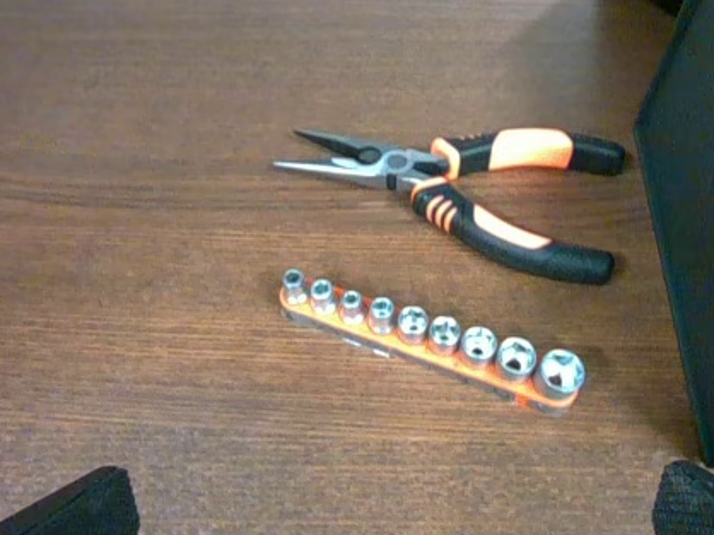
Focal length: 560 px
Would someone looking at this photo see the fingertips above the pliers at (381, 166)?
Nope.
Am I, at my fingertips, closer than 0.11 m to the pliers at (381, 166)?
Nope.
